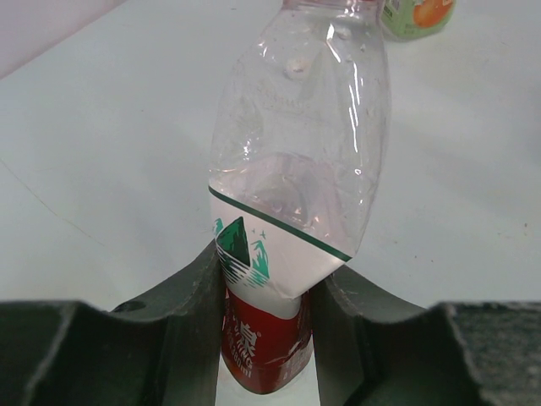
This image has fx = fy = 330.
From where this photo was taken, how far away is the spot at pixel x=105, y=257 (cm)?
31.8 centimetres
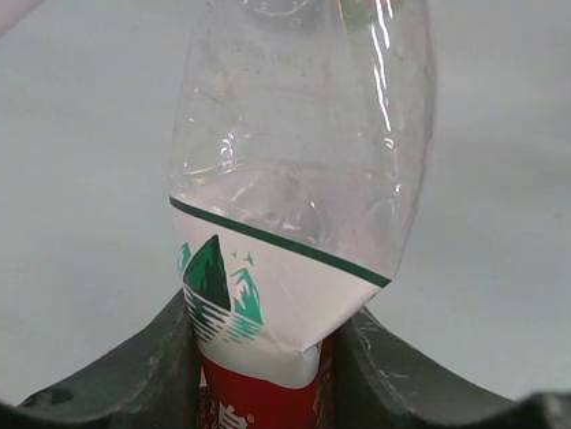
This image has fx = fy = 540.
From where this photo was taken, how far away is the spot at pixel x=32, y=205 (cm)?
45.9 centimetres
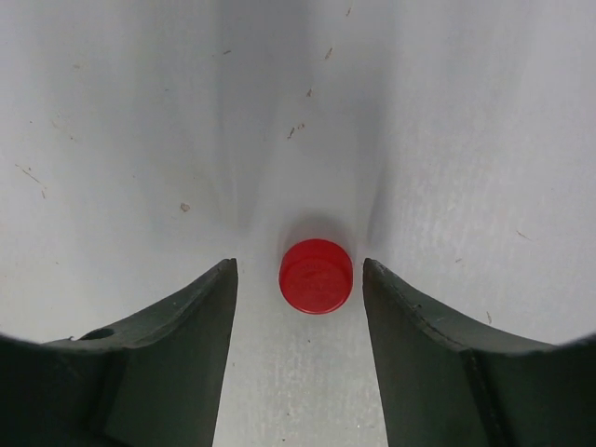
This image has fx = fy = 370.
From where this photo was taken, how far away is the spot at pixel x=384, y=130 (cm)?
14.2 centimetres
